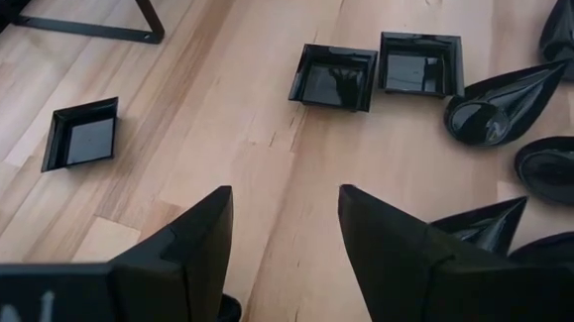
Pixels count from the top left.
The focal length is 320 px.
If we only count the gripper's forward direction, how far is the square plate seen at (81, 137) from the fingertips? 17.3 cm
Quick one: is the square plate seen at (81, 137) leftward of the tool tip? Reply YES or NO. YES
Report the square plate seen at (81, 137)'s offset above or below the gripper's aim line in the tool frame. down 3.3 cm
